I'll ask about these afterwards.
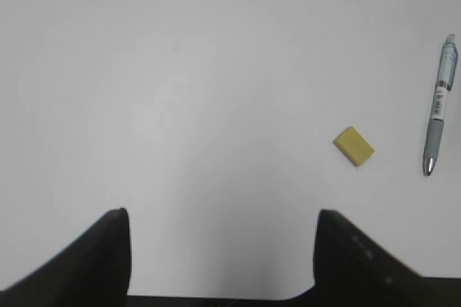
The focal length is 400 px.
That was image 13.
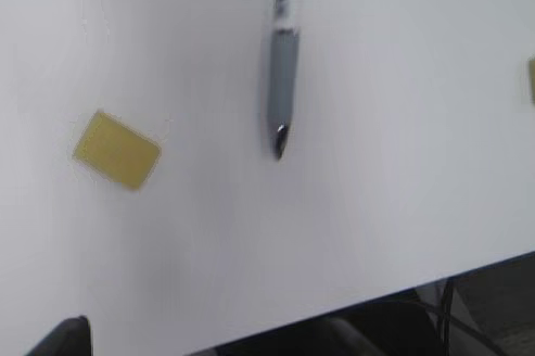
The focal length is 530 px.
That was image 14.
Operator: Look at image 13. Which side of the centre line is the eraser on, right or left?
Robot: right
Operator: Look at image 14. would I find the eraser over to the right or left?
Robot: left
